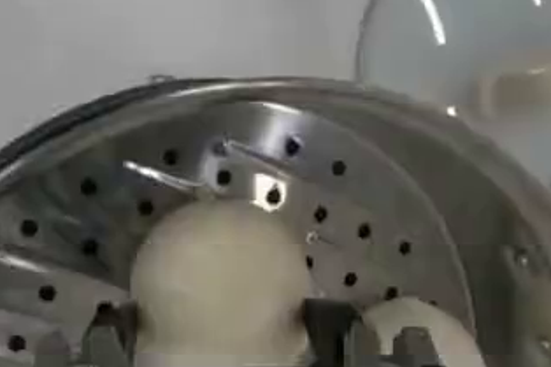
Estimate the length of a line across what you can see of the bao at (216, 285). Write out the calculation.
True size ≈ 6.3 cm
Edges: (130, 285), (311, 285)
Apparent size = 311 − 130 = 181 px
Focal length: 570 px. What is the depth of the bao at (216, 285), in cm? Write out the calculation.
Distance = focal length × true size / apparent size = 570 × 6.3 / 181 = 19.8 cm
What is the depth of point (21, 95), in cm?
35.9
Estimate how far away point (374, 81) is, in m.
0.421
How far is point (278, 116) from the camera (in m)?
0.246
